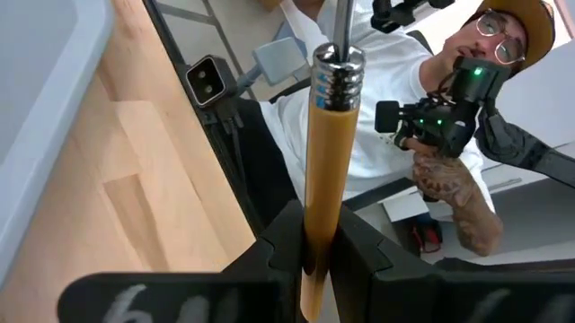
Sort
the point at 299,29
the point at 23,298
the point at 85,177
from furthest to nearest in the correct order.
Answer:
the point at 299,29 → the point at 85,177 → the point at 23,298

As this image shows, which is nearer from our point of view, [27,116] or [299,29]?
[27,116]

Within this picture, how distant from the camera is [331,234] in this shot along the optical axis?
8.0 centimetres

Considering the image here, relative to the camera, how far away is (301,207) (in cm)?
9.9

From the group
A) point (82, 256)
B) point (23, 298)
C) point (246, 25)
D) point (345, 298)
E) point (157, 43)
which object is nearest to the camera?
point (345, 298)

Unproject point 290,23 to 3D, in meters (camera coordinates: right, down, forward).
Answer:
(0.015, -1.644, 3.396)

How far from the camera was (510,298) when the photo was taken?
3.6 centimetres

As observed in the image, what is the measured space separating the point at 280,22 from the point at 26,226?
11.548 ft

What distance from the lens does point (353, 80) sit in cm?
5.4

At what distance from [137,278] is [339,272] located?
57 millimetres

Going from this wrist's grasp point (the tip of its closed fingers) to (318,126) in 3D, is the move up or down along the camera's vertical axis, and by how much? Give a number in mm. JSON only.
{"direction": "up", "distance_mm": 27}

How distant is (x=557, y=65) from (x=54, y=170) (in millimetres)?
3072

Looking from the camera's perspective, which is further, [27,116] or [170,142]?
[170,142]

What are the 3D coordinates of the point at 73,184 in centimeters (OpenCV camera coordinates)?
(-16.3, 1.5, 21.8)

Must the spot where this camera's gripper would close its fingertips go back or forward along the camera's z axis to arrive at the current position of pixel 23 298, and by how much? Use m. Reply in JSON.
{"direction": "forward", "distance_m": 0.065}

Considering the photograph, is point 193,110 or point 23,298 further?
point 193,110

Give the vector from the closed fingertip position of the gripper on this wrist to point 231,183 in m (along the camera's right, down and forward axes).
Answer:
(-0.081, 0.005, 0.248)

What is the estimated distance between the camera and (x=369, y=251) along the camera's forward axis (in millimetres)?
67

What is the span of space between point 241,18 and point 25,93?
8.756 ft

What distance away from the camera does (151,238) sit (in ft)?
0.824

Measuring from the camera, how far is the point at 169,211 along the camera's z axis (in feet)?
0.901

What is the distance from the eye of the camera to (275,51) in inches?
26.46

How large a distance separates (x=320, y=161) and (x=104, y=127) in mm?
256

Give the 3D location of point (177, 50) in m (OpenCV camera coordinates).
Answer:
(-0.143, -0.145, 0.371)

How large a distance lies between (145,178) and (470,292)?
0.280 meters

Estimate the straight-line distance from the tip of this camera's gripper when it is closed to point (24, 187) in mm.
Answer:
189

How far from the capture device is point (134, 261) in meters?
0.232
